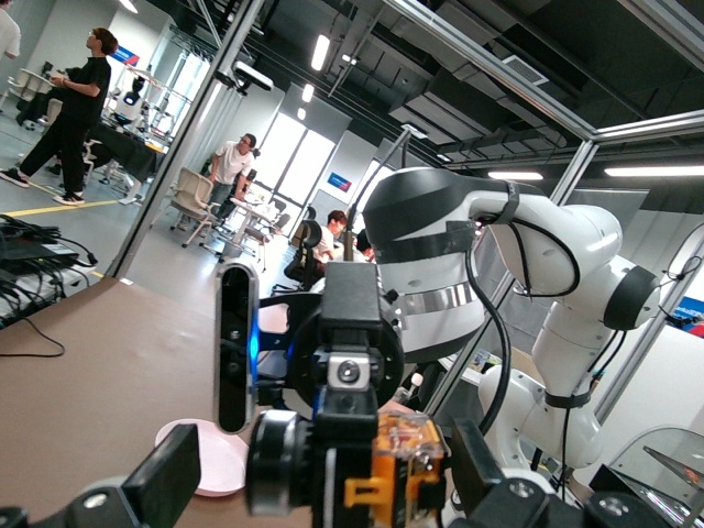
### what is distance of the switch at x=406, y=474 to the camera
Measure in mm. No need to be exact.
136 mm

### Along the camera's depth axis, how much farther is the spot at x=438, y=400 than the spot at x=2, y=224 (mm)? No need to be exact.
511 mm

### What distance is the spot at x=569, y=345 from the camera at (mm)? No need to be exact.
701 mm

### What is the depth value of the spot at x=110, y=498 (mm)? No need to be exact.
104 mm

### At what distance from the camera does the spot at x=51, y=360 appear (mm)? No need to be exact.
818 mm

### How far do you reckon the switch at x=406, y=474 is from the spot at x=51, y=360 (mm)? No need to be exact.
919 mm

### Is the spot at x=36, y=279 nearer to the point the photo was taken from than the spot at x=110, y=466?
no

